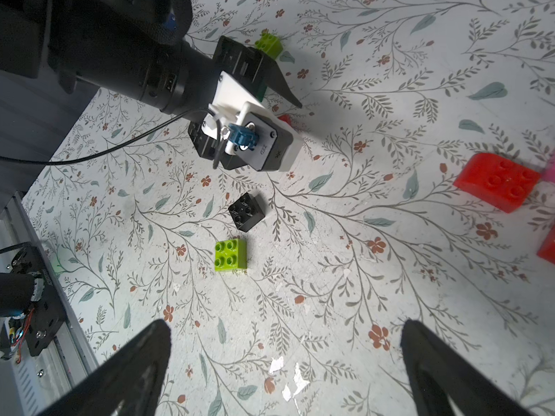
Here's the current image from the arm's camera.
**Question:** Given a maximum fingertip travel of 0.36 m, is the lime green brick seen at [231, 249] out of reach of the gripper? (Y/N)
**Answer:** N.

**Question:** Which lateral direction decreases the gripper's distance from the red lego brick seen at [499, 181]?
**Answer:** Right.

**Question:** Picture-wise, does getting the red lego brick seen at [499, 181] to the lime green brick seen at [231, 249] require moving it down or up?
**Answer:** Down.

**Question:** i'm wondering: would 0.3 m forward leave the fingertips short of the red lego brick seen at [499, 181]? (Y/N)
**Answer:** N.

